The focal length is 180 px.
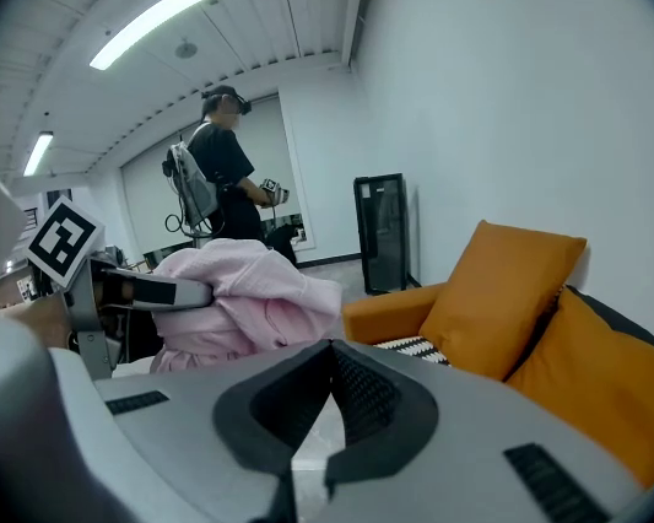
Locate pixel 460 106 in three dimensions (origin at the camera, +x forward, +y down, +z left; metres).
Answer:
(0.566, -0.710, -0.613)

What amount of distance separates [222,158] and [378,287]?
1509 mm

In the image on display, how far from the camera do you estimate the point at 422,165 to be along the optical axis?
1073 mm

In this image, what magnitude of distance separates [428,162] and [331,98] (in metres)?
1.85

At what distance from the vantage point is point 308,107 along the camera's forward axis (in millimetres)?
1967

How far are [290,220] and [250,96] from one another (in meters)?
1.87

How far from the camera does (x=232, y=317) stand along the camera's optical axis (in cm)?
16.8

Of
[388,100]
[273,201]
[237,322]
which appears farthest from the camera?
[388,100]

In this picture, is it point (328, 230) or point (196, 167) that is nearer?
point (196, 167)

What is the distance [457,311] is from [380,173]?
187.4 centimetres

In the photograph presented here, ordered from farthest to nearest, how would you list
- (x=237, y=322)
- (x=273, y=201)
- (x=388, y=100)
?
(x=388, y=100) → (x=273, y=201) → (x=237, y=322)

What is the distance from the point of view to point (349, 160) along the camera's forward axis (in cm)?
218.8

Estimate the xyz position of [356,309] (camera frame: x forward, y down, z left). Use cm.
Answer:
(68.5, 18.3, -10.9)

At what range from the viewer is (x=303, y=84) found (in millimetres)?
1841

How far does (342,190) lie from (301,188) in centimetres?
55.9

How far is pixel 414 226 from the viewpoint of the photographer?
4.727 ft

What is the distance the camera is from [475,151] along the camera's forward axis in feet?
1.94

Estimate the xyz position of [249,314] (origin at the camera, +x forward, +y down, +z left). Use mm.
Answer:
(173, 53, 75)

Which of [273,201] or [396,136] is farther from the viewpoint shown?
[396,136]

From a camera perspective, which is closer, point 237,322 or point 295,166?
point 237,322

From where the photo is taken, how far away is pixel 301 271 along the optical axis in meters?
2.64

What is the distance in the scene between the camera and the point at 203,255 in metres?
0.17

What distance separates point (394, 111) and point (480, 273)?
1.49 meters
